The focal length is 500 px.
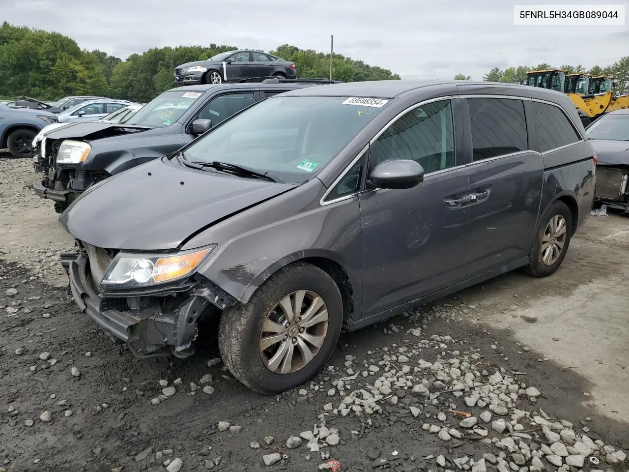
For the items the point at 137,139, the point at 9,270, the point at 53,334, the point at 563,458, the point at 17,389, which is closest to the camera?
the point at 563,458

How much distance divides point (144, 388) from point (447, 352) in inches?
77.5

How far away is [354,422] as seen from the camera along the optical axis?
268cm

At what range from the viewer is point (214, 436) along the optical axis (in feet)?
8.45

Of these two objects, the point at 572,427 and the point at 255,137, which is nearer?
the point at 572,427

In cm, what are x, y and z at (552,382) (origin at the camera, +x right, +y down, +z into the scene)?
(147, 90, 308)

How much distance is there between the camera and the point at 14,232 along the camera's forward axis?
6.31 metres

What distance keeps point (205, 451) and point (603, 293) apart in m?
3.80

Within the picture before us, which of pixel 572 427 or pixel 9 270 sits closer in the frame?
pixel 572 427

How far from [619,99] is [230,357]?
21.7 m

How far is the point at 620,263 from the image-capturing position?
5.40m

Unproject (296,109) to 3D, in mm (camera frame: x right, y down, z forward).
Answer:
(-135, -947, 3754)

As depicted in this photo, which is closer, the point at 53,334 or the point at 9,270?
the point at 53,334

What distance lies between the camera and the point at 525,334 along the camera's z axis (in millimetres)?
3709

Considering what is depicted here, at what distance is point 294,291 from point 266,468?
90 cm

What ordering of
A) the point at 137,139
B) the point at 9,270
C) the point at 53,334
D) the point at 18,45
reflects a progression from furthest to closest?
the point at 18,45
the point at 137,139
the point at 9,270
the point at 53,334

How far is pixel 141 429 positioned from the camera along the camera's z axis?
8.58 feet

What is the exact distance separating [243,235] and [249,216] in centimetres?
12

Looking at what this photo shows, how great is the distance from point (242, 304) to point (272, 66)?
14.8 m

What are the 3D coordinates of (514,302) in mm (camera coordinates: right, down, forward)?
(1723, 569, 4297)

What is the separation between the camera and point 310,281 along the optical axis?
281cm

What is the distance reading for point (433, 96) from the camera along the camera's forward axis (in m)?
3.54

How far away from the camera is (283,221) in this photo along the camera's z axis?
273 centimetres
